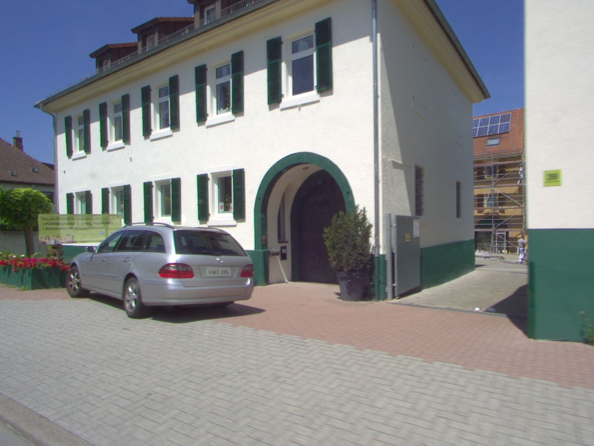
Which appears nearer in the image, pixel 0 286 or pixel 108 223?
pixel 0 286

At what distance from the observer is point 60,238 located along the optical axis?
10.8m

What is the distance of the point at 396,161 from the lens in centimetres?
978

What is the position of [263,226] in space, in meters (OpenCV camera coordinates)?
(-1.03, 0.12, 11.55)

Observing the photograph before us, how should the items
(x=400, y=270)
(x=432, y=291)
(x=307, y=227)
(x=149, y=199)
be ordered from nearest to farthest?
(x=400, y=270)
(x=432, y=291)
(x=307, y=227)
(x=149, y=199)

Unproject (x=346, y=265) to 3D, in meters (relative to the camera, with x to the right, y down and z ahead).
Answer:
(1.17, 0.97, 8.55)

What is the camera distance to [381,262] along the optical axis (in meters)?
9.03

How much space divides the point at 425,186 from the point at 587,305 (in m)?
7.73

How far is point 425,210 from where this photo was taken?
11.8m

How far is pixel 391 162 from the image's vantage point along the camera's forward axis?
9.54m

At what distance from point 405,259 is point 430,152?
14.5ft

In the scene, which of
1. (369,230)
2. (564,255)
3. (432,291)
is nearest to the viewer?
(564,255)

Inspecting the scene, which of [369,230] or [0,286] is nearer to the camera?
[369,230]

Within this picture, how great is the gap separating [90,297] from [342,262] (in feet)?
17.9

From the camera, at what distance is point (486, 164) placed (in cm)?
3399

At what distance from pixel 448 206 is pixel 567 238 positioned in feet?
31.9

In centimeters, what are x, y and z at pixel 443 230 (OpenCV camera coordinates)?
(547, 28, 1343)

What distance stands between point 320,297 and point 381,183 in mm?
3152

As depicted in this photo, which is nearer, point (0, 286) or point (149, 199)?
point (0, 286)

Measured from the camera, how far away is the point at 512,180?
33.5 meters

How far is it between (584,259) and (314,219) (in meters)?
8.64

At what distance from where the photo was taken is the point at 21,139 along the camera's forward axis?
4058 centimetres

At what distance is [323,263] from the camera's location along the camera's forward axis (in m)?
12.4
